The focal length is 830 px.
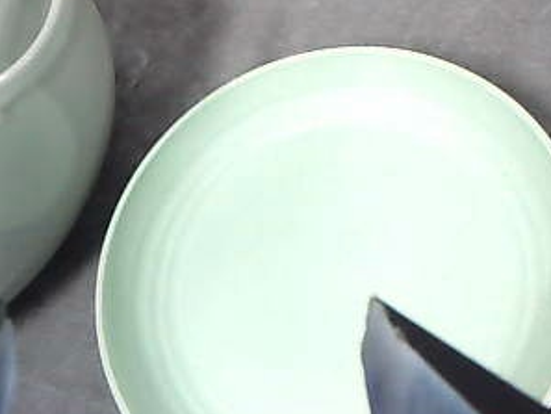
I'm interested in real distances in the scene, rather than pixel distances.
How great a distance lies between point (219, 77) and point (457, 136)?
5.09 inches

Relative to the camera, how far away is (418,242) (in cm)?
35.1

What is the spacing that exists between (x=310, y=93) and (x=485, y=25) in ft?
0.274

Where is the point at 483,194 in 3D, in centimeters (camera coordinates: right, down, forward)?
(8.3, -0.6, 34.7)

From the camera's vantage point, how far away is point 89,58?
1.254ft

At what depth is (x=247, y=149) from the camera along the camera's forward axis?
391mm

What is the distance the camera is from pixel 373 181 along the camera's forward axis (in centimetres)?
36.7

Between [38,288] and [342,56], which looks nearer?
[342,56]

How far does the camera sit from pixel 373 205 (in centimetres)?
36.4

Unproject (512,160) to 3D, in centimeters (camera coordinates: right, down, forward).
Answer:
(9.3, -1.9, 34.1)

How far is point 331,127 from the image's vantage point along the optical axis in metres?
0.383

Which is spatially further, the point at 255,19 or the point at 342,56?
the point at 255,19

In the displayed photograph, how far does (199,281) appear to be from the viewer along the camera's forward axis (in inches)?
14.85

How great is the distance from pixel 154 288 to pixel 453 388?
285 millimetres

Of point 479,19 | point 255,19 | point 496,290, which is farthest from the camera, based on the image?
point 255,19

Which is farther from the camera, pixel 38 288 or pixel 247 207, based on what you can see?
pixel 38 288

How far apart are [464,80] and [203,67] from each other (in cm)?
14.1

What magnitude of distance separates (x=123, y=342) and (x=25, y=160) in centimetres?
9.0

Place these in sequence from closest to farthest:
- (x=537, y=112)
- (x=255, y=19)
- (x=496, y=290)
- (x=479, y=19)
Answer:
(x=496, y=290) < (x=537, y=112) < (x=479, y=19) < (x=255, y=19)

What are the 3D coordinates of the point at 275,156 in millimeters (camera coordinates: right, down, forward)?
(0, -23, 388)

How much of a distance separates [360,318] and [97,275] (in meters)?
0.116

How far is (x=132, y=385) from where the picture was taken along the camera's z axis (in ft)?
1.152

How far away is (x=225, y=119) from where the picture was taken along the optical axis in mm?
389
